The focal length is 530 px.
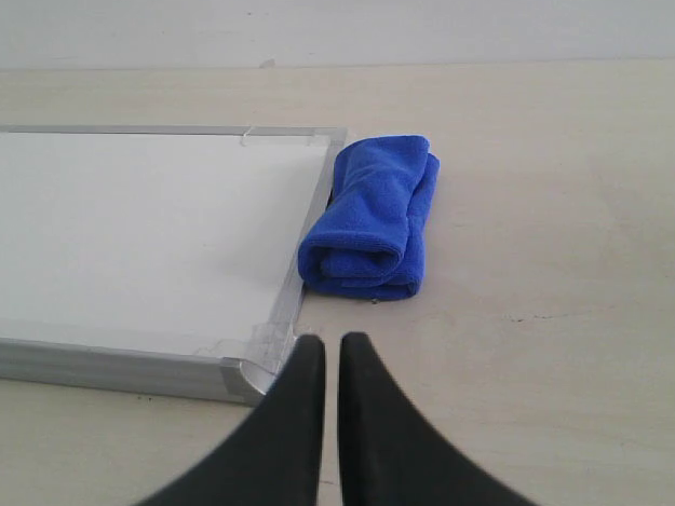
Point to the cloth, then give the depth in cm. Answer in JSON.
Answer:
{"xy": [374, 219], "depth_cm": 33.9}

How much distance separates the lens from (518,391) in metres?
0.297

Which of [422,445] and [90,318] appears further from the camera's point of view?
[90,318]

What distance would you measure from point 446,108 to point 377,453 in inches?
20.41

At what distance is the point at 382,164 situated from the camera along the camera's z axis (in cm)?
38.5

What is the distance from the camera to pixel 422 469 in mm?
70

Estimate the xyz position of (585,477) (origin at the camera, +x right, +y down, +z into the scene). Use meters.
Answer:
(0.118, 0.106, 0.260)

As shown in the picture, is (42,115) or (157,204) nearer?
(157,204)

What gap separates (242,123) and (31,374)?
12.87 inches

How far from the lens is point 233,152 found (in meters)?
0.522

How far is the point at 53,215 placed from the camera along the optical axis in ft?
1.530

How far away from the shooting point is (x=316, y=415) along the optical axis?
0.085 meters

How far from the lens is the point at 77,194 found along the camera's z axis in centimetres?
48.9

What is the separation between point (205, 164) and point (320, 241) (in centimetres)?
22.6

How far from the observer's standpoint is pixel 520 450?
0.895 ft

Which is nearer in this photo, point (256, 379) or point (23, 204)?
point (256, 379)

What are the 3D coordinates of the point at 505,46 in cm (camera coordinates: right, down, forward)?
(19.5, -23.9, 61.2)

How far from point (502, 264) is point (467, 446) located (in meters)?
0.139
